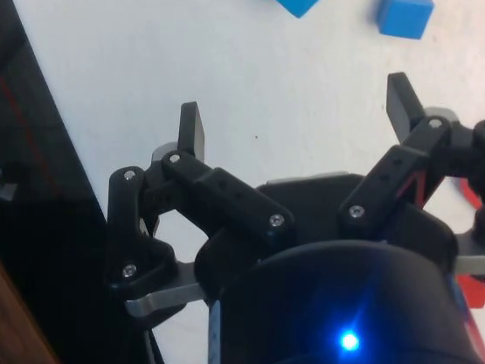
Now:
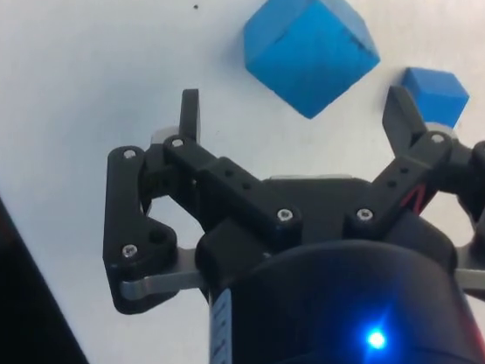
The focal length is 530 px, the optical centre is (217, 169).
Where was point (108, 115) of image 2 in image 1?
[140, 25]
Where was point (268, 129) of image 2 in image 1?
[272, 39]
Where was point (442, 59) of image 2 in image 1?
out of view
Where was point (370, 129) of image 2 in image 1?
[358, 41]
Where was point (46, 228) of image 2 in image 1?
[89, 129]
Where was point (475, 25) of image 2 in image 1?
out of view
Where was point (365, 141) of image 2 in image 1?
[354, 52]
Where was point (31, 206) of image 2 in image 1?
[77, 107]
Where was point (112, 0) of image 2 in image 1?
out of view
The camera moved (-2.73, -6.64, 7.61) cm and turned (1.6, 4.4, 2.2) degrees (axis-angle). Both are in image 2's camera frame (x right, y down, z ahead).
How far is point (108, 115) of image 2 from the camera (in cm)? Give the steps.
Same point in image 1: (140, 25)
Lens distortion: small
Corrected for the turn = (140, 25) rotated by (-1.6, -4.4, -2.2) degrees = (93, 43)
Shift in y = 43 - 115 = -72 px
Pixels from centre = 43 - 169 = -126 px
Depth = (focal length · move down - pixels from centre · move ahead) / shift = (530 · (-6.64) - (-126) · 7.61) / (-72) = (-3519.2 - (-958.86)) / (-72) = -2560.34 / (-72) = 35.6 cm
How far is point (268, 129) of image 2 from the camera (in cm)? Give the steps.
Same point in image 1: (272, 39)
Lens distortion: small
Corrected for the turn = (272, 39) rotated by (-1.6, -4.4, -2.2) degrees = (226, 54)
Shift in y = 54 - 129 = -75 px
Pixels from centre = 54 - 169 = -115 px
Depth = (focal length · move down - pixels from centre · move ahead) / shift = (530 · (-6.64) - (-115) · 7.61) / (-75) = (-3519.2 - (-875.15)) / (-75) = -2644.05 / (-75) = 35.3 cm
